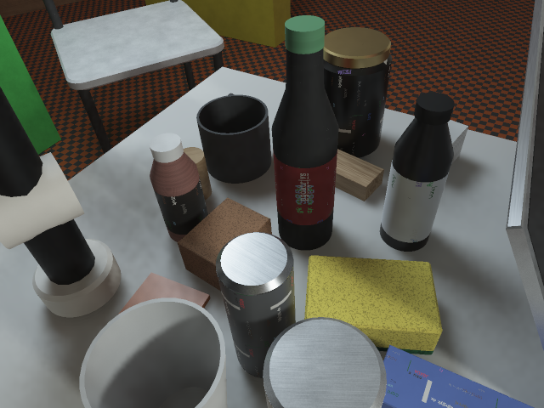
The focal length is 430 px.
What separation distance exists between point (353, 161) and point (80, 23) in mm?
1221

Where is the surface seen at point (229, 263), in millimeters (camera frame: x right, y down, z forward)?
(-28, 40, 288)

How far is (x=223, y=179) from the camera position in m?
0.546

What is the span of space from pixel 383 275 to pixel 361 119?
212mm

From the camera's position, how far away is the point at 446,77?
1896 mm

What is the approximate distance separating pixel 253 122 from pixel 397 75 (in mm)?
1555

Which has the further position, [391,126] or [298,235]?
[391,126]

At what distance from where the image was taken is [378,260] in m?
0.399

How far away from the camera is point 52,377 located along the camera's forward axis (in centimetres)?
37.8

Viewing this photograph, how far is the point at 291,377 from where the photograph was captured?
10.06 inches

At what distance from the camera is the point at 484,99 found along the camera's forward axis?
5.763 ft

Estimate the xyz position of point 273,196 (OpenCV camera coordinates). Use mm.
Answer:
(2, -9, 525)

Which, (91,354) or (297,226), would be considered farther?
(297,226)

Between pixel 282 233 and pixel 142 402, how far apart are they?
21.2 cm

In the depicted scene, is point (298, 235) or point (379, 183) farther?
point (379, 183)

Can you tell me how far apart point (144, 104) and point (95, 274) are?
5.233 ft

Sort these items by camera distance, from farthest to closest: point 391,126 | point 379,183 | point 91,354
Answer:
point 391,126
point 379,183
point 91,354

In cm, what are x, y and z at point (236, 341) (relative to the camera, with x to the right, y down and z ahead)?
(-2.7, 10.7, 33.6)

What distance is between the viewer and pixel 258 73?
2.019 metres

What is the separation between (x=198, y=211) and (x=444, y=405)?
0.936ft

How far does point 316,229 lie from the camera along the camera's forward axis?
44.3cm

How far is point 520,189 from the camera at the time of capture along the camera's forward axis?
24.1 centimetres

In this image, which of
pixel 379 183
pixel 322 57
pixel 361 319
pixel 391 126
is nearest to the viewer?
pixel 322 57
